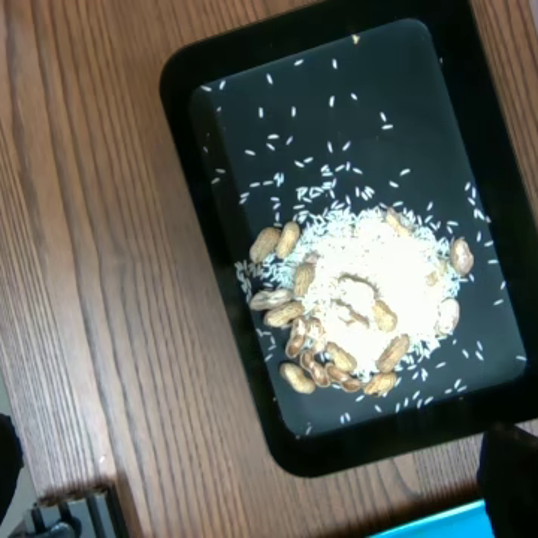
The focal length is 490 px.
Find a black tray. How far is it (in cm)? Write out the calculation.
Location: (414, 69)
Edges: (215, 273), (520, 182)
Size in the image = sqrt((520 - 215)^2 + (273 - 182)^2) = 318 px
Real size ≈ 19.4 cm
Depth = focal length * real size / size in the image = 490 * 19.4 / 318 = 29.9 cm
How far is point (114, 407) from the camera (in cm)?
33.9
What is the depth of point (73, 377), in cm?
34.0
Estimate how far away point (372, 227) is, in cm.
31.8
